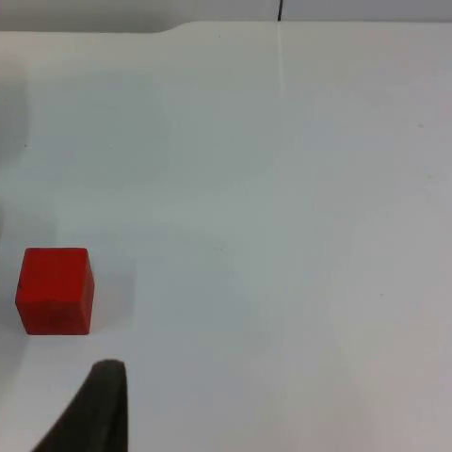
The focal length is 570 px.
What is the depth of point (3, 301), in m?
0.47
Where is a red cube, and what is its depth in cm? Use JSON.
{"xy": [55, 292], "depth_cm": 41.5}
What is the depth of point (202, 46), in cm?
69.2
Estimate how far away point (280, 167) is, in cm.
55.5
